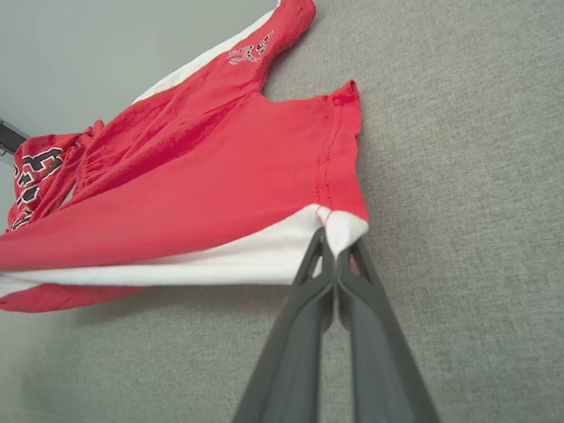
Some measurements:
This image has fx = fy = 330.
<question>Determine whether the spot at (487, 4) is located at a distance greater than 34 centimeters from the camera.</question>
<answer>no</answer>
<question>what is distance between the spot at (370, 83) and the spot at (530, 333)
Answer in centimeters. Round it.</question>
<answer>Close to 16 centimeters.</answer>
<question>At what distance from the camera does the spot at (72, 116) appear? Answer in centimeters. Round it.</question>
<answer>105 centimeters, roughly.</answer>
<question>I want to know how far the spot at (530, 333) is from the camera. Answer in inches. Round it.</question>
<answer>4 inches.</answer>
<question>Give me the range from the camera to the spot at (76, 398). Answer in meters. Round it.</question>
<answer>Roughly 0.27 meters.</answer>
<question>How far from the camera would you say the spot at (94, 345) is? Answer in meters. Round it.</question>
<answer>The spot at (94, 345) sits about 0.27 meters away.</answer>
